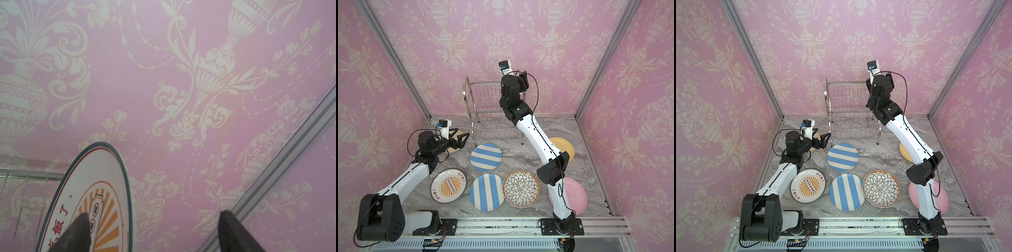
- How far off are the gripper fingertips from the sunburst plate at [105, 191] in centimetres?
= 12
